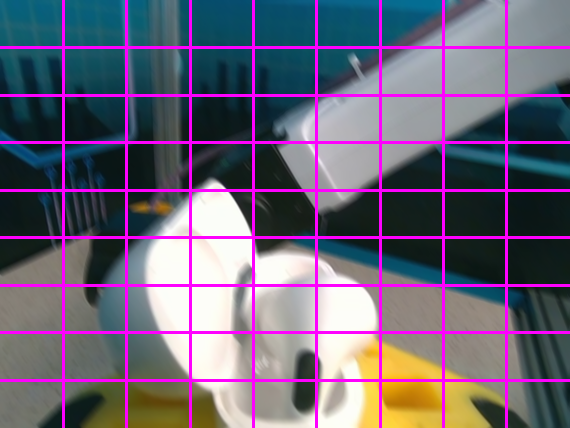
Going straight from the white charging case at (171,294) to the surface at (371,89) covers 179 mm.
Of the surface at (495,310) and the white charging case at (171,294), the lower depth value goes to the white charging case at (171,294).
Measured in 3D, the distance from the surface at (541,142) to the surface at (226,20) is 559 mm.
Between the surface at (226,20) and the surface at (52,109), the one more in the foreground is the surface at (52,109).
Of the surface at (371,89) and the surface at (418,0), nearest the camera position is the surface at (371,89).
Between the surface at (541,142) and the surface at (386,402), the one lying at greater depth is the surface at (541,142).
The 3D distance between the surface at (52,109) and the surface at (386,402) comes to 669 mm.
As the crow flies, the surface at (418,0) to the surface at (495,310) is 478 mm.
